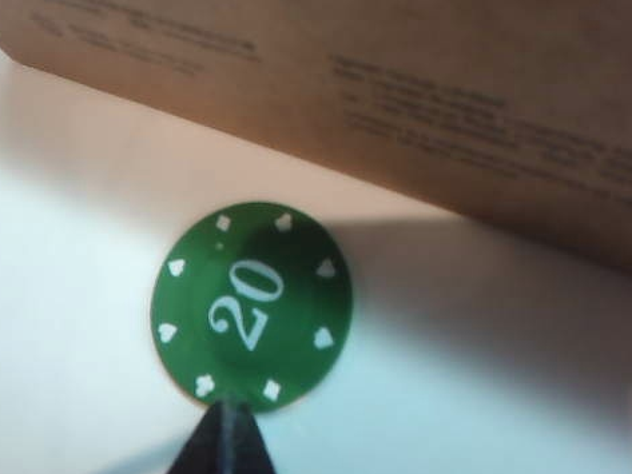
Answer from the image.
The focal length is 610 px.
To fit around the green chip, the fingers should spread 39 mm.
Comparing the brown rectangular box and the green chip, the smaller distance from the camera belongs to the brown rectangular box.
